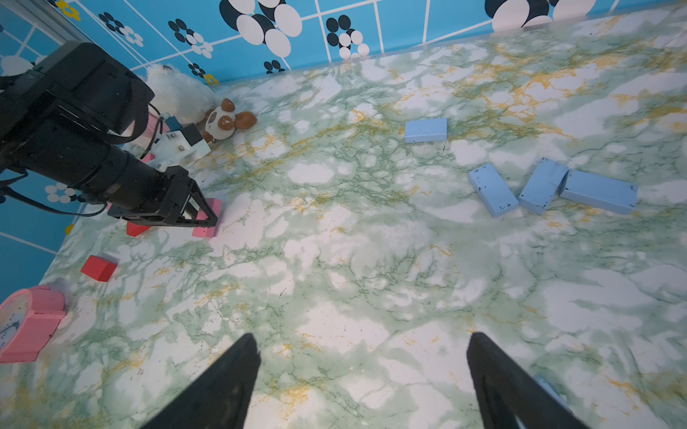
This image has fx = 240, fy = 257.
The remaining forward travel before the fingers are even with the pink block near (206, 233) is 26.4 centimeters.
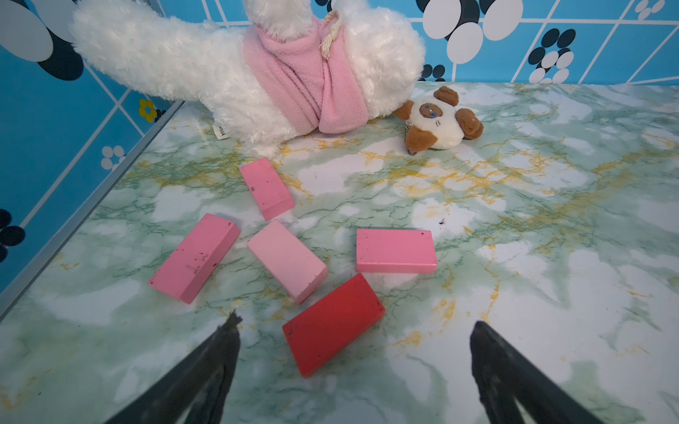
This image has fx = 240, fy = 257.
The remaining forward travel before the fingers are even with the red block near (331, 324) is 3.9 centimeters.
